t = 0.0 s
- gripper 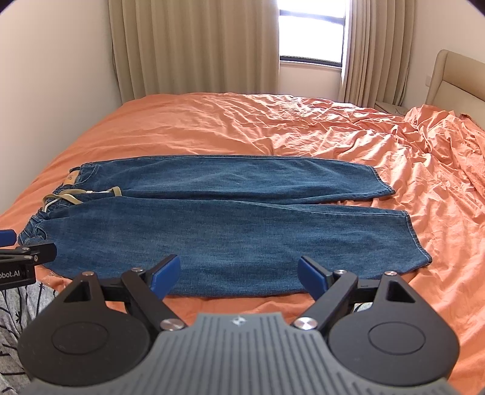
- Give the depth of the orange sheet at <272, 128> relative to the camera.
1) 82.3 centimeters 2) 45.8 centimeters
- 1
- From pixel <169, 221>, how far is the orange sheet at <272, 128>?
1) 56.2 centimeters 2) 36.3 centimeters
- 1
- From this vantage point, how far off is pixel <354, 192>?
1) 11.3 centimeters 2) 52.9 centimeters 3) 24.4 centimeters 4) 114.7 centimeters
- 2
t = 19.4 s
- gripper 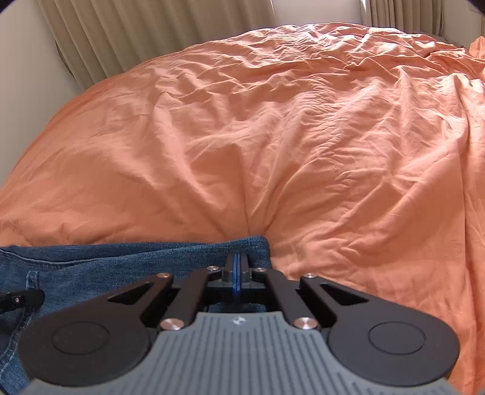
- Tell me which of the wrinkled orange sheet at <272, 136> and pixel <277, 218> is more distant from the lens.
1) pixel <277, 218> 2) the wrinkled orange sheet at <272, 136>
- 2
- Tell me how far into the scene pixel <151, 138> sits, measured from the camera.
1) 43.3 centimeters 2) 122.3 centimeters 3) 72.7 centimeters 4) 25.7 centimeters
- 4
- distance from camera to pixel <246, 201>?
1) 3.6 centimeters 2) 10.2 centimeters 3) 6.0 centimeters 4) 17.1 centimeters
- 4
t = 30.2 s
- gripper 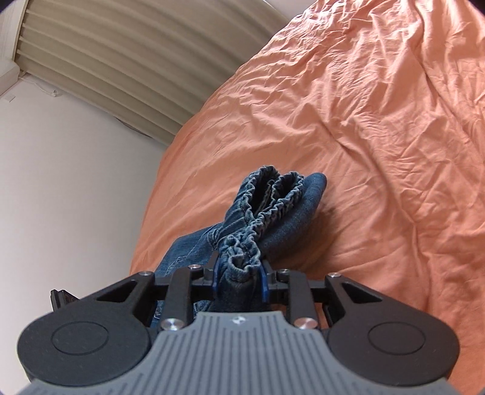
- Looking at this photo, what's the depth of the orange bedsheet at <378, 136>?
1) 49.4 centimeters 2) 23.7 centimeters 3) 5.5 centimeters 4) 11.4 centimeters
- 2
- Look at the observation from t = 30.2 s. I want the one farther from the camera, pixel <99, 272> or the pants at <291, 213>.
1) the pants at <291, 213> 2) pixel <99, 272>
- 2
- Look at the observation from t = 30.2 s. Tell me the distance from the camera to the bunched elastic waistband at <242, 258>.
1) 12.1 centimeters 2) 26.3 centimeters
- 1
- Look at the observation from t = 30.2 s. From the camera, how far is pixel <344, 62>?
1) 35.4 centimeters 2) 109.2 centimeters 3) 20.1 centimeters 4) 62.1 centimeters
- 1
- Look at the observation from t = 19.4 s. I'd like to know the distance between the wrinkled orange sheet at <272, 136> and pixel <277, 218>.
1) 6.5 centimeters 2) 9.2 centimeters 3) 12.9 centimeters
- 2
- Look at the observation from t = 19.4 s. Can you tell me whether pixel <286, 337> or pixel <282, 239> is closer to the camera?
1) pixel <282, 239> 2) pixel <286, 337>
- 2
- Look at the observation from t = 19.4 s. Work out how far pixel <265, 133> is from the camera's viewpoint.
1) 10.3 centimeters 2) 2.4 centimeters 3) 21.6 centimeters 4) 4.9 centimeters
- 3
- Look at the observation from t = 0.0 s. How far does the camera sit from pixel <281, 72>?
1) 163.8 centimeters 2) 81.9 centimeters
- 1
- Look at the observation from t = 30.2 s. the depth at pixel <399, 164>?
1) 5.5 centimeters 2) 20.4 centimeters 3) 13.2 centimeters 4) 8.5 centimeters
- 2
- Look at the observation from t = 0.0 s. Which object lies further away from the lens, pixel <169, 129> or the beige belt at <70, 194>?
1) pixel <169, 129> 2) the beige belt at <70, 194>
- 1
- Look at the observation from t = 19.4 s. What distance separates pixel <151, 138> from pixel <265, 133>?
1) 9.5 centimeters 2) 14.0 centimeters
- 2
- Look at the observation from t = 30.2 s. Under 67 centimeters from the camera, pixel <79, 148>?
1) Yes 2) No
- 2
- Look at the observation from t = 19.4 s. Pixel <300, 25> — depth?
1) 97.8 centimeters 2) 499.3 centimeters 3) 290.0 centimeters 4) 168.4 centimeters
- 1
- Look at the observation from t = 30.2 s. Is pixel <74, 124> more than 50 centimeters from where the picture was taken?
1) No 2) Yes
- 2
